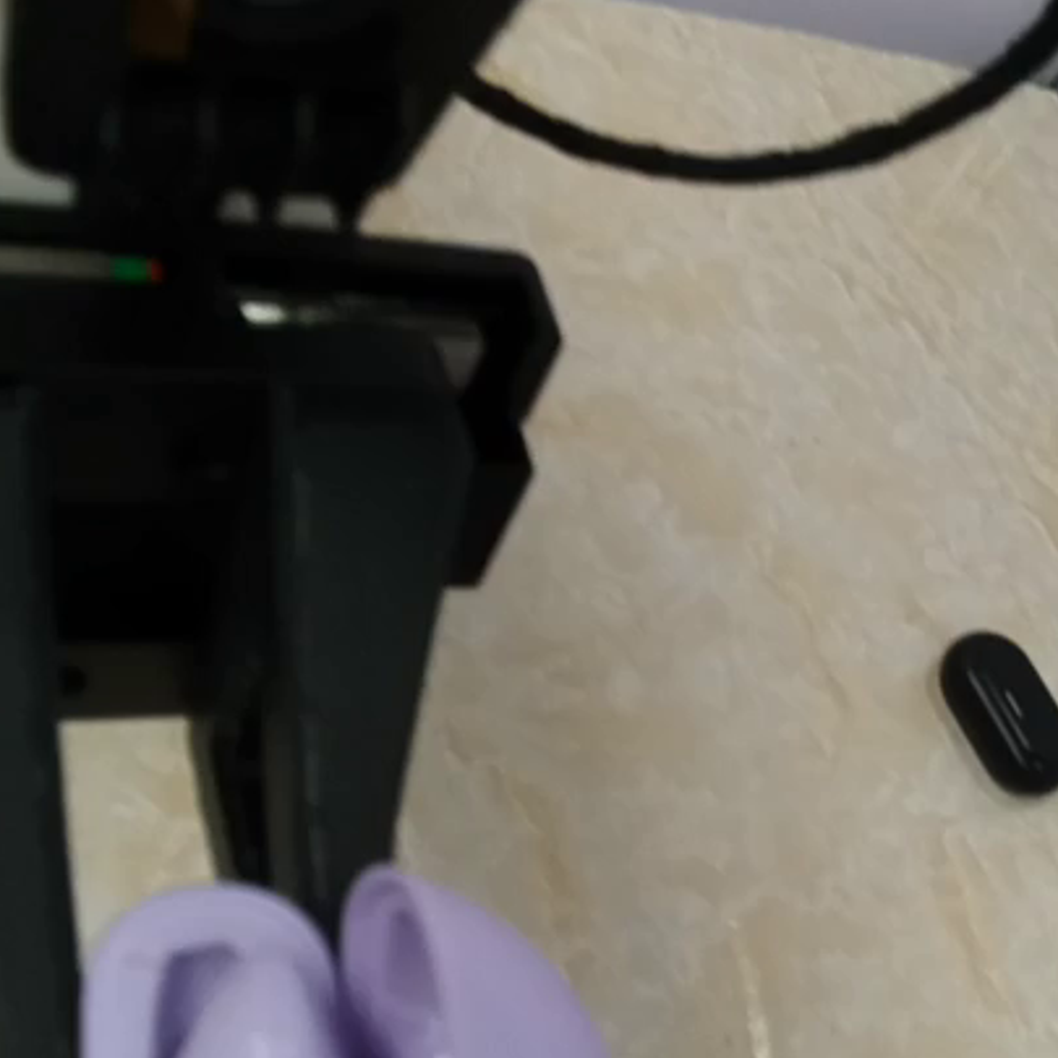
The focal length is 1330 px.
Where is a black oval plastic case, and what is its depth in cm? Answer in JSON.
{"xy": [1017, 730], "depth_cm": 47.6}
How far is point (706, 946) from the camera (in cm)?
40.1
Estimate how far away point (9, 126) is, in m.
0.095
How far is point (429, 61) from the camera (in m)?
0.095
